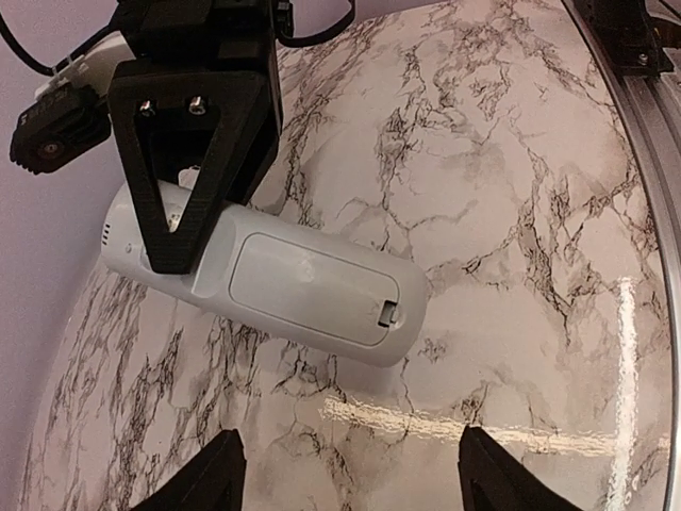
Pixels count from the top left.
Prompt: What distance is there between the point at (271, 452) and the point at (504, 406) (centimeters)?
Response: 15.2

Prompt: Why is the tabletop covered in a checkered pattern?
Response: It isn't checkered; the surface has a marble-like pattern of dark veins.

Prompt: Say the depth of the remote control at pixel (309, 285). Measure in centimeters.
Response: 12.9

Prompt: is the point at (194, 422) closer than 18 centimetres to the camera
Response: no

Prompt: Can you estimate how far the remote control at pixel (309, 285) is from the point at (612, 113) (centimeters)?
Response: 29.1

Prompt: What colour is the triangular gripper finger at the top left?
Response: The triangular gripper finger is black.

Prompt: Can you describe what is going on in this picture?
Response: A robot gripper is holding a rounded handheld device with a battery-style cover above a veined, marble-look surface, with two more dark finger tips visible at the bottom edge.

